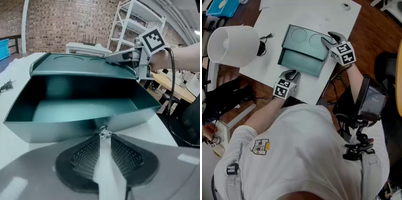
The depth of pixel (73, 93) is 0.175 m.
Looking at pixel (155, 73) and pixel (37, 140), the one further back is pixel (155, 73).
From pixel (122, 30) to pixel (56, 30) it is 1.569 m.
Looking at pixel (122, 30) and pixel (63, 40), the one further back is pixel (63, 40).
